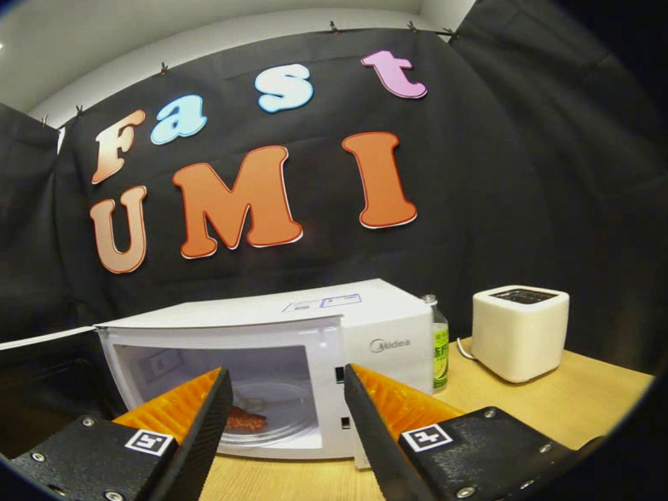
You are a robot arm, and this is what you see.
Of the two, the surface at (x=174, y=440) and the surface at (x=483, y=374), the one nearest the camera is the surface at (x=174, y=440).
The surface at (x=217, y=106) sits 27.2 inches from the camera.
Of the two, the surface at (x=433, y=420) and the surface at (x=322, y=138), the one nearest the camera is the surface at (x=433, y=420).
